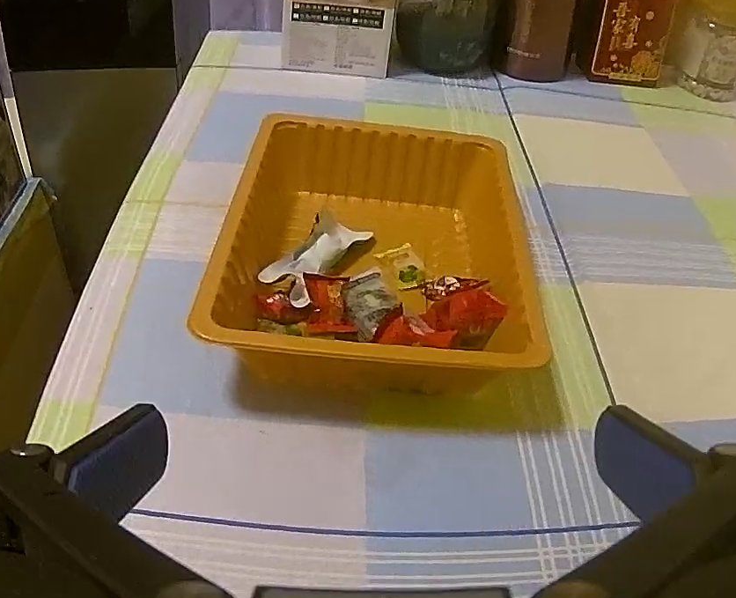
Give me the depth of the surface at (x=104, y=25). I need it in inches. 35.8
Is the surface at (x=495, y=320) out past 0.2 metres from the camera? yes
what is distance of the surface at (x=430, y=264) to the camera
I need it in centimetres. 53.6
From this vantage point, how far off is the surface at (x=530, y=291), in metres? 0.425
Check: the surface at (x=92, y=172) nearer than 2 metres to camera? yes
